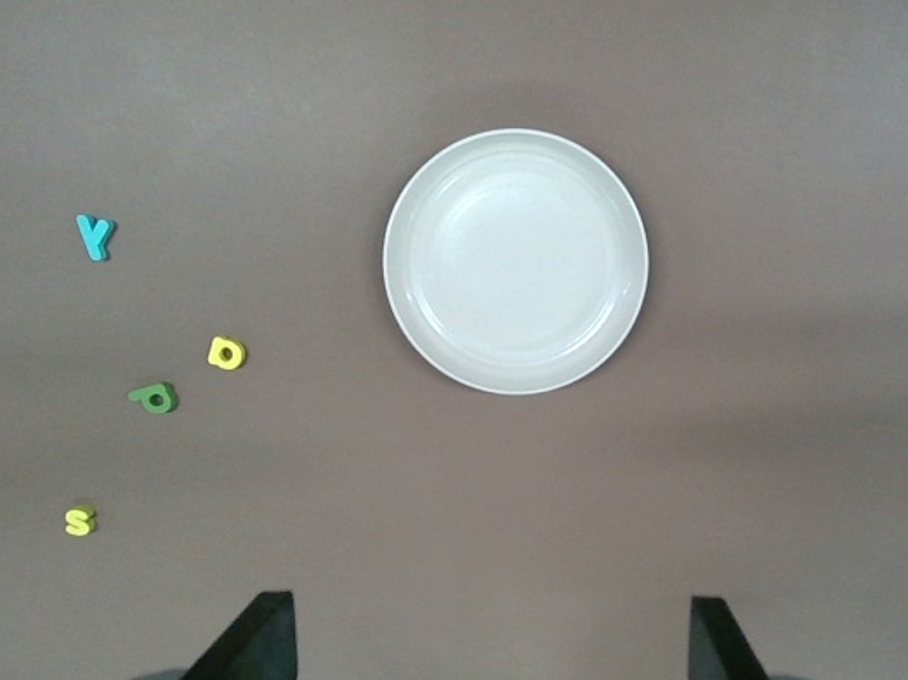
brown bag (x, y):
No brown bag visible
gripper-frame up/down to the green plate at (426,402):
No green plate in view
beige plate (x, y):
(514,262)
